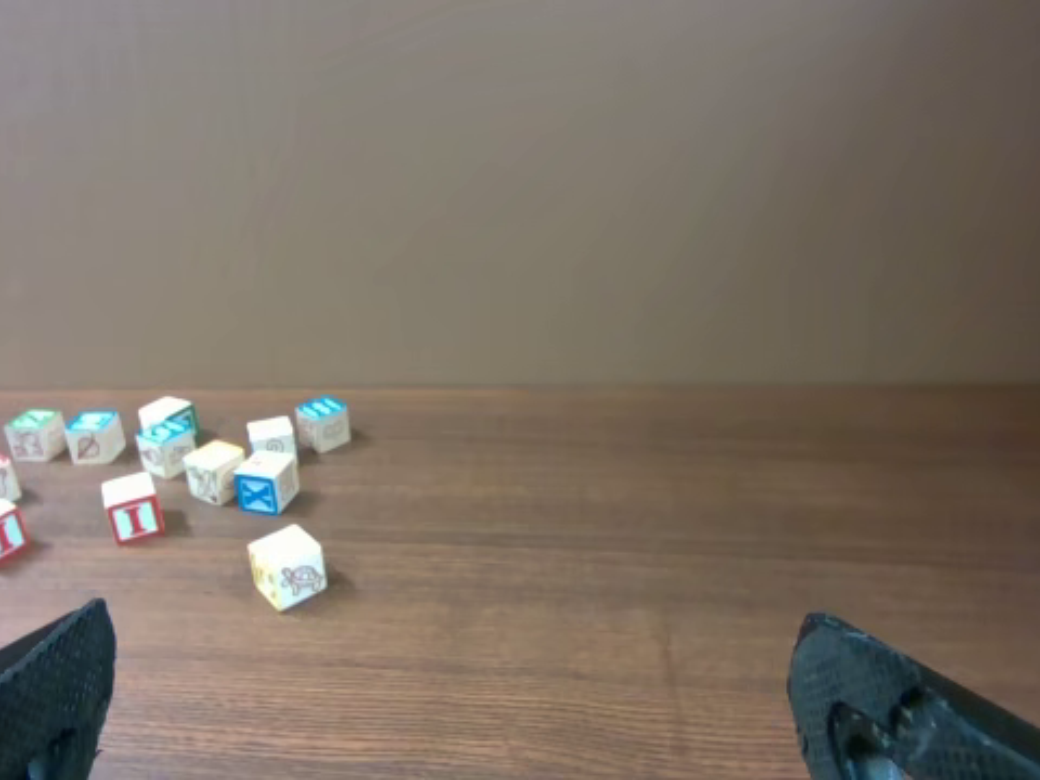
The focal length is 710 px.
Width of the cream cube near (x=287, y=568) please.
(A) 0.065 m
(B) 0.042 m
B
